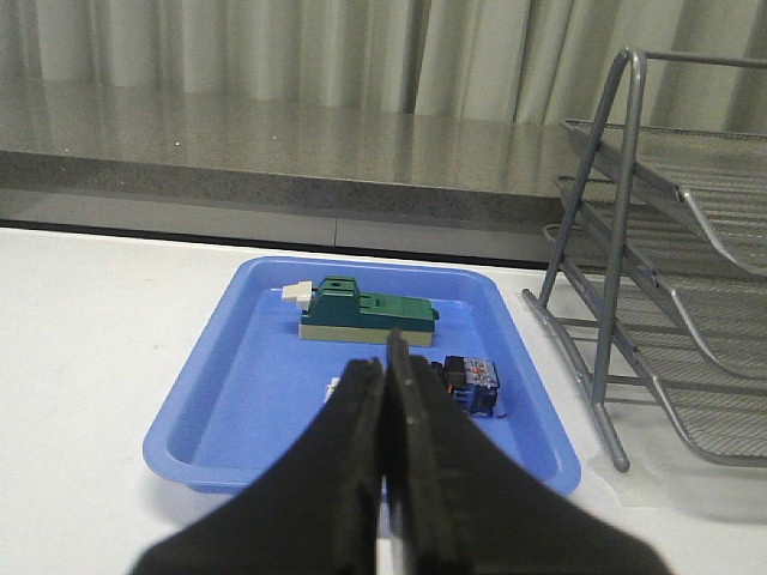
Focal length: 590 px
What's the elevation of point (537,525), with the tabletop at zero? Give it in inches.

8.8in

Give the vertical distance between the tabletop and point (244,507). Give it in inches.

8.7in

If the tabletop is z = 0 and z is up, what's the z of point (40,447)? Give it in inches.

0.0in

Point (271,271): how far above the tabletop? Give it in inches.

0.9in

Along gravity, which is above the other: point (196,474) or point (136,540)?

point (196,474)

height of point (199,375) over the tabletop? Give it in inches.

1.1in

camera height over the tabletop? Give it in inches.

10.8in

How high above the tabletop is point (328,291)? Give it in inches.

1.9in

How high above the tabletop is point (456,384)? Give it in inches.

1.2in

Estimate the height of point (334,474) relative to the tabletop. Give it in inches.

8.6in

